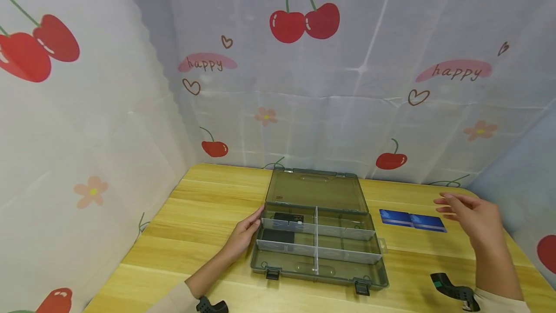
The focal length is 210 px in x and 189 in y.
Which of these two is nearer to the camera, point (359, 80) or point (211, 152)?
point (359, 80)

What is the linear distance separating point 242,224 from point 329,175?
381 millimetres

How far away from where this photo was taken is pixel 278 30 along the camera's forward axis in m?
0.460

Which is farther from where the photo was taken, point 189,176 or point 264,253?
point 189,176

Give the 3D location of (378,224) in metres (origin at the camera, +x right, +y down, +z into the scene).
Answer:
(0.294, 0.215, 0.593)

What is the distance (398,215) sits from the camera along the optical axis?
614mm

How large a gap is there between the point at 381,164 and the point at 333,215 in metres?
0.275

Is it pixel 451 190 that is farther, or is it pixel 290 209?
pixel 451 190

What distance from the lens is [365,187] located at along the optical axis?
29.15 inches

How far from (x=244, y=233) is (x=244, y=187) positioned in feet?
0.779

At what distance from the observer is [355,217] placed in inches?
23.42

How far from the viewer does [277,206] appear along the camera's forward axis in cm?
62.3

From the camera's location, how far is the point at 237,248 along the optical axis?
0.479 m

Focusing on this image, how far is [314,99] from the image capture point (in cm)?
56.4

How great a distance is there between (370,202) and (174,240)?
1.907 feet

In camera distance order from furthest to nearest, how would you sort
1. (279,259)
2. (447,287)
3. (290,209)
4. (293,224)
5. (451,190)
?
(451,190) > (290,209) > (293,224) > (279,259) > (447,287)

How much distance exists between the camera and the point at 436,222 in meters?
0.594

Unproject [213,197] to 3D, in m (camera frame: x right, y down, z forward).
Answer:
(-0.205, 0.148, 0.672)

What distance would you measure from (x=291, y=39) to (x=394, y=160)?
51.7cm

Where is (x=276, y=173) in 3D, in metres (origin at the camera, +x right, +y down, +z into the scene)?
(-0.001, 0.071, 0.764)

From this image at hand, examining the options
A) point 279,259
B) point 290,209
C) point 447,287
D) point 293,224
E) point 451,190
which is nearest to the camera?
point 447,287

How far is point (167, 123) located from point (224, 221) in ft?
1.172

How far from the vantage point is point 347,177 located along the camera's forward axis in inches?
29.33
